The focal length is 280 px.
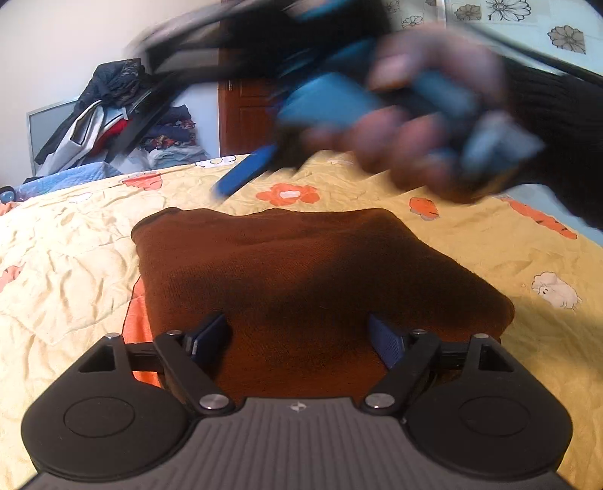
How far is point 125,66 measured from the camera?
1.466 meters

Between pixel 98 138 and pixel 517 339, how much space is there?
6.632 feet

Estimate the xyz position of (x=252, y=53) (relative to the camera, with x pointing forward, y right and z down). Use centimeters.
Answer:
(11.3, -2.3, -9.7)

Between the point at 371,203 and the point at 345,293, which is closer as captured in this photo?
the point at 345,293

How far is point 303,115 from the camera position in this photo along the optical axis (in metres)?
0.133

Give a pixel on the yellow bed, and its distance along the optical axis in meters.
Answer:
(75,264), 0.236 meters

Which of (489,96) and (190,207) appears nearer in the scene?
(489,96)

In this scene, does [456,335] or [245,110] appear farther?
[245,110]

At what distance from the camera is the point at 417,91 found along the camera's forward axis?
0.104m

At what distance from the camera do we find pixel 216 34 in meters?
0.097

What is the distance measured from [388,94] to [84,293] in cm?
27.4

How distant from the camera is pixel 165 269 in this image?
18.4 centimetres

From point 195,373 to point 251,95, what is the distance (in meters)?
2.677

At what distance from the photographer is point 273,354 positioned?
0.414 feet

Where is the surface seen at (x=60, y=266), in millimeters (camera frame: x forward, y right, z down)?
(229, -264, 17)

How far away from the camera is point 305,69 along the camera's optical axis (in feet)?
0.417

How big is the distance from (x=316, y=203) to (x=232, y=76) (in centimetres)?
27.2

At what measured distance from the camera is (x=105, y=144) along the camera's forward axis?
1456mm
